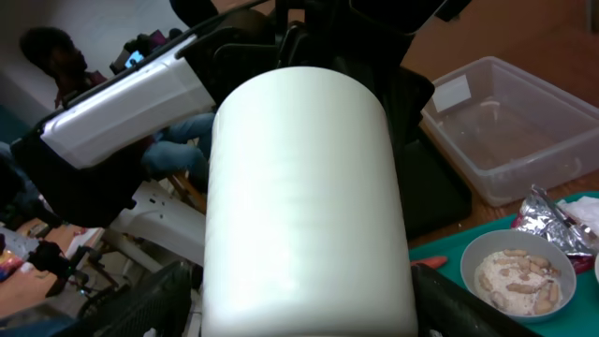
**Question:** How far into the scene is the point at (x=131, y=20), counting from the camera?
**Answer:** 2762 millimeters

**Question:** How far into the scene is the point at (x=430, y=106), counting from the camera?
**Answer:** 713 millimeters

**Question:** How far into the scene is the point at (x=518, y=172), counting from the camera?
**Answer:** 446 millimeters

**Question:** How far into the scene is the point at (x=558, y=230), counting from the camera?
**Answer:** 394 millimeters

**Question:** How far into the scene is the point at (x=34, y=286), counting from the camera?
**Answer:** 1305 millimeters

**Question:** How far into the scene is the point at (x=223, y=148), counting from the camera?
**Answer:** 97 millimeters

